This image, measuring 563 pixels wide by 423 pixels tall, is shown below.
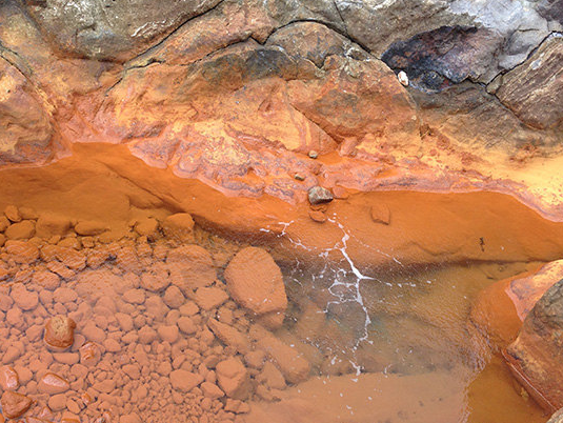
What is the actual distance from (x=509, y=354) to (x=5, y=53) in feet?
16.2

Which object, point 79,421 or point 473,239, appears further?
point 473,239

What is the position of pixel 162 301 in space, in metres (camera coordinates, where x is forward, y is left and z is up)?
(3.50, 0.87, -0.66)

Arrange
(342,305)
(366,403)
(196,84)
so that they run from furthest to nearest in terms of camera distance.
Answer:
(196,84), (342,305), (366,403)

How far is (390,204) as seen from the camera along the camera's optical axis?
15.7ft

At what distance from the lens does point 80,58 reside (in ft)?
14.6

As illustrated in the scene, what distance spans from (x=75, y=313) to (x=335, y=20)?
3630 mm

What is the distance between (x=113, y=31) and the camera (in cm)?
440

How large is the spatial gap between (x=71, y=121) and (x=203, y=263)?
78.3 inches

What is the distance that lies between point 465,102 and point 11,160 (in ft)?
14.6

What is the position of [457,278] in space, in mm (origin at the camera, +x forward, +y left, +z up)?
(4297, -1568, -594)

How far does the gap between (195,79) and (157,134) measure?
65cm

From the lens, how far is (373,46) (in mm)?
4865

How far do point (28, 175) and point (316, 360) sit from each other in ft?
9.64

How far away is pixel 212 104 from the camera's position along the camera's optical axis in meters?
4.76

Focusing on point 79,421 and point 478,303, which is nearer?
point 79,421

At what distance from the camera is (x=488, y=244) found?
464 centimetres

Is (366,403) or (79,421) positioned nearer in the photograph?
(79,421)

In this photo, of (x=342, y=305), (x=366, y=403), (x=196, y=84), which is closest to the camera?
(x=366, y=403)

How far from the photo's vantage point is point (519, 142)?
16.9 feet

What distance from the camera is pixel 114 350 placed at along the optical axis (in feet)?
10.3

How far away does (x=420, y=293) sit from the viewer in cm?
412

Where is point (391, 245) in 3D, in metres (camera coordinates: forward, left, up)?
(4.44, -1.02, -0.31)
